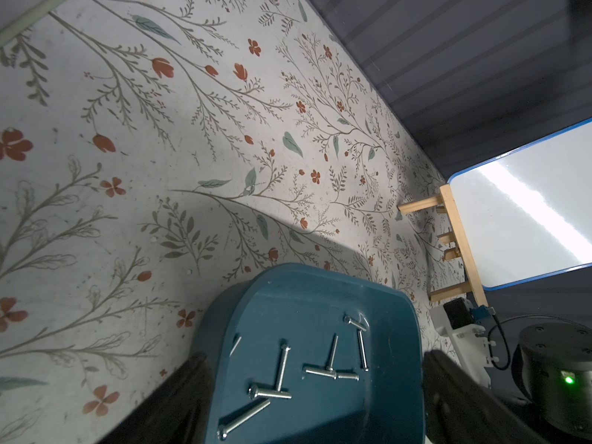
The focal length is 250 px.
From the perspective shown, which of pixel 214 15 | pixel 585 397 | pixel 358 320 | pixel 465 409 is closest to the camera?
pixel 465 409

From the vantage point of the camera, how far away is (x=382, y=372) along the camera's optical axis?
0.28m

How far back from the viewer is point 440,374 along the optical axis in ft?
0.26

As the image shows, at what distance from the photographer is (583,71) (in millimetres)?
389

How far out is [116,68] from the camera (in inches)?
6.87

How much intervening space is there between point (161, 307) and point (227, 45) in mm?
219

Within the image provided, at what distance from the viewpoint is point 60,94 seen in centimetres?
15.3

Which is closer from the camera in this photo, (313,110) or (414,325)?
(414,325)

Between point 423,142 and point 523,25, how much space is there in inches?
10.52

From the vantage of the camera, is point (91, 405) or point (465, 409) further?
point (91, 405)

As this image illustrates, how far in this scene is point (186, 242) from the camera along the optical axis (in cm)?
18.5

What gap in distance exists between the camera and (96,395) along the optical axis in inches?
5.58

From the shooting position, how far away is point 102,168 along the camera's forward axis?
0.16 metres

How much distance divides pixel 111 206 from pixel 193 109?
3.64 inches

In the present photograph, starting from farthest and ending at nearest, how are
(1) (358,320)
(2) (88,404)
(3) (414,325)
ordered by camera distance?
(1) (358,320) → (3) (414,325) → (2) (88,404)

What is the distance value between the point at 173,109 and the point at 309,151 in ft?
0.48

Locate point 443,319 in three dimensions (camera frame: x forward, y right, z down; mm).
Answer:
(290, 179, 110)

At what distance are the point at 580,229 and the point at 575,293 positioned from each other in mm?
302

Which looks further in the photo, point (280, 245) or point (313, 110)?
point (313, 110)

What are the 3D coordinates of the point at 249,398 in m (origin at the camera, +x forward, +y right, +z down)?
(0.193, -0.034, 0.126)

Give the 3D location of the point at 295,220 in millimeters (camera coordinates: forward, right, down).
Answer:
(260, 1, -1)

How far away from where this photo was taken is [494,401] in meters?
0.06

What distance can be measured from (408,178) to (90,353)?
19.92 inches
